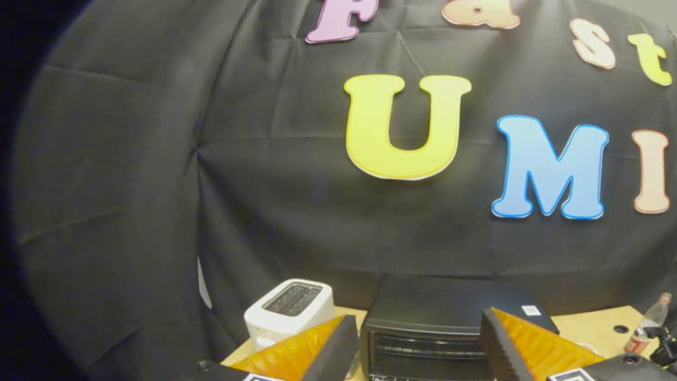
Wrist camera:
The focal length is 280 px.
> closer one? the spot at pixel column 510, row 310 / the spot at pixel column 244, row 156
the spot at pixel column 510, row 310
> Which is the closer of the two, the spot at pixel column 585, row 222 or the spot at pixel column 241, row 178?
the spot at pixel column 585, row 222
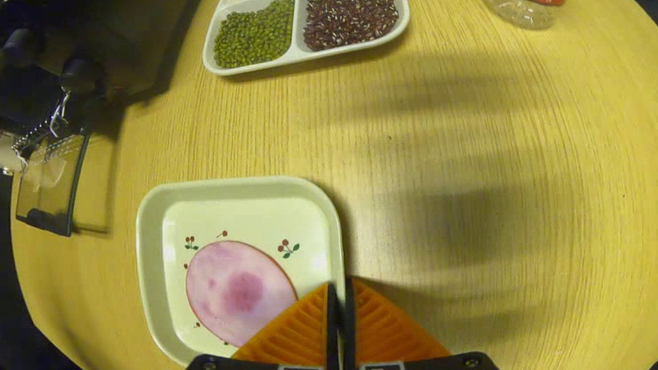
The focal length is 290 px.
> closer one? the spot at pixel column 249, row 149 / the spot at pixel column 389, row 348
the spot at pixel column 389, row 348
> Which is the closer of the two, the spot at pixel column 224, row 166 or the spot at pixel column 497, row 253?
the spot at pixel column 497, row 253
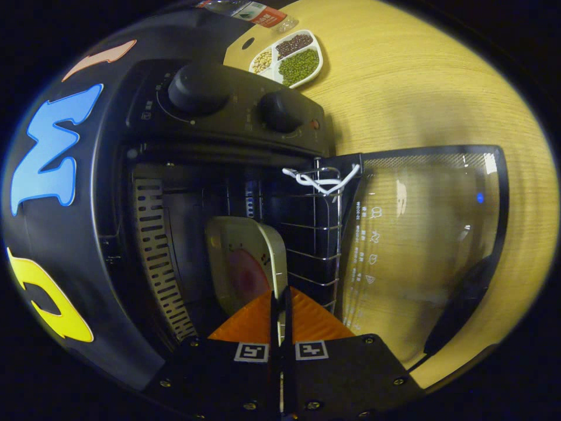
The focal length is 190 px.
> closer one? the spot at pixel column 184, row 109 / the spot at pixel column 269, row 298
the spot at pixel column 184, row 109
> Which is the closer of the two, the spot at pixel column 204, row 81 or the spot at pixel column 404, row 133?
the spot at pixel column 204, row 81
